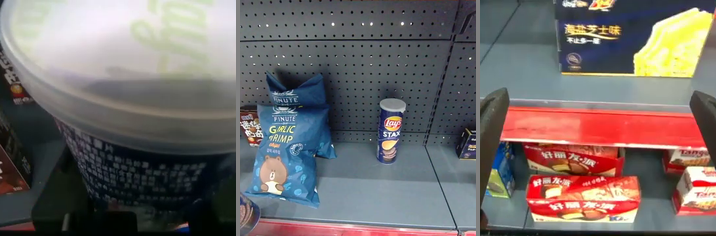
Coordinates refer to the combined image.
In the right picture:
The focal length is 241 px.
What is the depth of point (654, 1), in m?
0.252
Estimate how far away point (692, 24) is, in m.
0.271
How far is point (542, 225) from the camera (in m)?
0.558
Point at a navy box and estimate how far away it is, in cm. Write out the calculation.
Position in the image: (636, 26)
Edge pixels: (555, 22), (711, 26)
Size in pixels = √((711 - 555)² + (26 - 22)²) = 156 px
Real size ≈ 17.6 cm
Distance from the camera = focal length · real size / size in pixels = 241 · 17.6 / 156 = 27.2 cm
